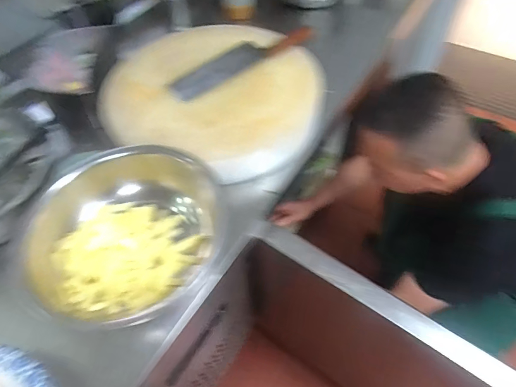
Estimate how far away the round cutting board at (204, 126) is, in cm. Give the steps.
Endpoints: (96, 103), (324, 103)
Actual size ≈ 42.7 cm
Size in the image = 324 - 96 = 228 px
Focal length ≈ 360 px
Depth = focal length · actual size / size in the image = 360 · 42.7 / 228 = 67.4 cm
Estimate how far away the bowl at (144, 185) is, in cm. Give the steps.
Endpoints: (25, 236), (219, 235)
Actual size ≈ 28.1 cm
Size in the image = √((219 - 25)² + (236 - 235)²) = 194 px
Depth = focal length · actual size / size in the image = 360 · 28.1 / 194 = 52.1 cm
